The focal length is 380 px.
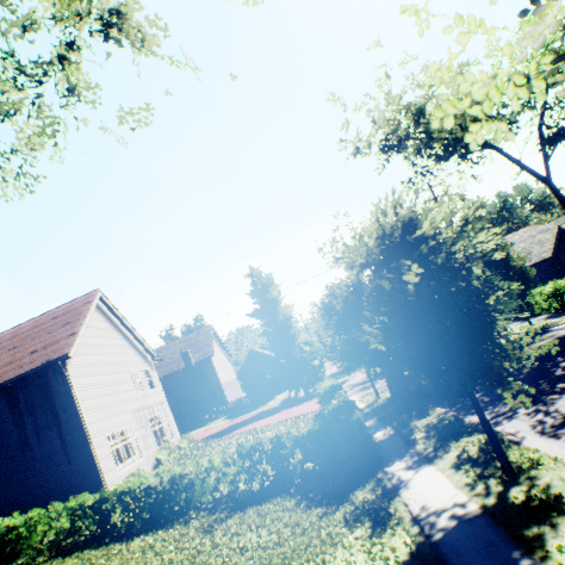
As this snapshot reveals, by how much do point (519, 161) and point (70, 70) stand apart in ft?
95.9

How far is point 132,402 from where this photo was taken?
71.3 ft

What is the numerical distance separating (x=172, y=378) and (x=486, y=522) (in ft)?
139

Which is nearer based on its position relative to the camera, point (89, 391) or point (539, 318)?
point (89, 391)

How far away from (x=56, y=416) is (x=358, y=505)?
14.7m

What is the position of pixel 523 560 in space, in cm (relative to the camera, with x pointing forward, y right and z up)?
(536, 346, -403)

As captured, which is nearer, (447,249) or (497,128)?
(497,128)

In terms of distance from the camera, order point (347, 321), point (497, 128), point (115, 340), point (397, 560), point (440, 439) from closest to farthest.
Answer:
point (497, 128) < point (397, 560) < point (440, 439) < point (347, 321) < point (115, 340)

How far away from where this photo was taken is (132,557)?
31.2 ft

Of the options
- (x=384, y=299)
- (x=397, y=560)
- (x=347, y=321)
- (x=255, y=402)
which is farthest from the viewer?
(x=255, y=402)

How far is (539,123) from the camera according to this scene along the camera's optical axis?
88.4ft

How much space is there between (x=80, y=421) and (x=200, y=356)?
28.4 metres

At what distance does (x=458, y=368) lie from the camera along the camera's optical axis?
282 inches

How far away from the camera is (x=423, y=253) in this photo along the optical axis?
7.81 m

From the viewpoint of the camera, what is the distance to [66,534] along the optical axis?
12.8 metres

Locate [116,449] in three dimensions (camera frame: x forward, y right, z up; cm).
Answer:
(1884, -875, -886)

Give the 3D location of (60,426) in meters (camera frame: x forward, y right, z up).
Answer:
(16.71, -10.40, -6.77)

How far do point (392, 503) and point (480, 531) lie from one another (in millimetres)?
2547

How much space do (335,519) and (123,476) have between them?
13.3 m

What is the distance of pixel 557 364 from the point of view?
1477 cm

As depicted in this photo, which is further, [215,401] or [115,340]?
[215,401]

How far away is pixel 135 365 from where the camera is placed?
24.3 m

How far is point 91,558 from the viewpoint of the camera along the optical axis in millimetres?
10196
